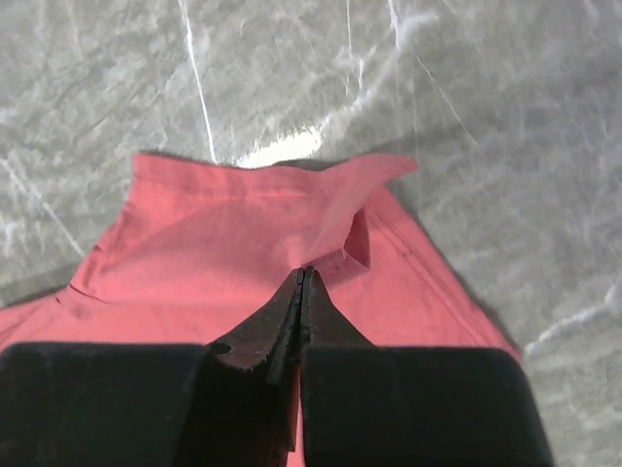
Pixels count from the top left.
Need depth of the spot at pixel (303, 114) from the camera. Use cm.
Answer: 22.1 cm
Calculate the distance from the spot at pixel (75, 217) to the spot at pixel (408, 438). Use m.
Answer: 0.313 m
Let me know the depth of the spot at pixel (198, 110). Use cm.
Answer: 23.4 cm
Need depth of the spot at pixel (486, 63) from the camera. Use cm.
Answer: 19.4 cm
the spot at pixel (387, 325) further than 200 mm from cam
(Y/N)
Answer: Y
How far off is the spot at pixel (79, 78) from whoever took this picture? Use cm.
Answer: 24.4 cm
